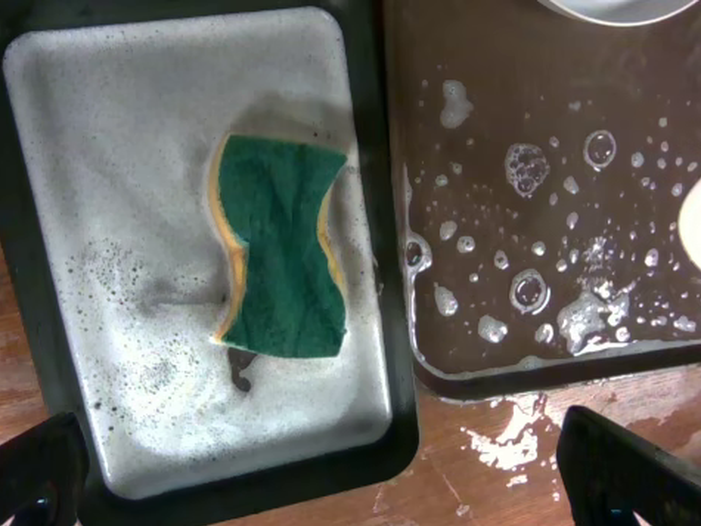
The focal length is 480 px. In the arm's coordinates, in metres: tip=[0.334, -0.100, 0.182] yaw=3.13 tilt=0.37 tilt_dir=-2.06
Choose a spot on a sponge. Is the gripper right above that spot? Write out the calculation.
Sponge: at (281, 243)
Going straight down, the gripper lands at: (269, 286)
Gap right in the image ≈ 0.006 m
Gap up in the image ≈ 0.024 m
Image right, in the arm's axes = (cos(yaw), sin(yaw)) = (cos(3.13), sin(3.13)) = (-1.000, 0.012)
Image up, in the arm's axes = (-sin(yaw), cos(yaw)) = (-0.012, -1.000)
Move = gap right · image right + gap up · image up = 0.006 · (-1.000, 0.012) + 0.024 · (-0.012, -1.000) = (-0.006, -0.024) m
Target = tip + move = (0.334, -0.100) + (-0.006, -0.024) = (0.328, -0.124) m
Distance to move = √((-0.006)² + (-0.024)²) = 0.025 m
Lined up (within 0.02 m)? 0.025 ≥ 0.02, so no
